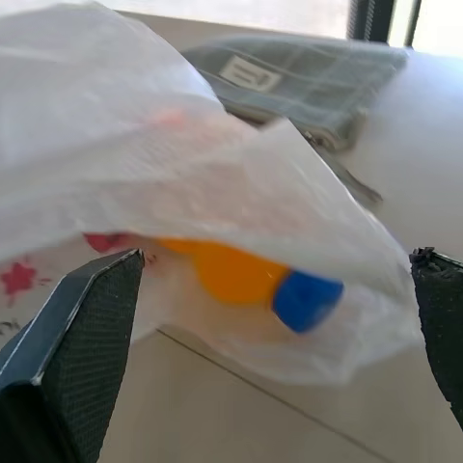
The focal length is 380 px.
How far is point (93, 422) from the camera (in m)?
0.068
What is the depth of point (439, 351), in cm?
8.5
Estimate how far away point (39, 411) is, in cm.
5.6
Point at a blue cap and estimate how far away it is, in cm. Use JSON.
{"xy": [313, 301], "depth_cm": 15.7}
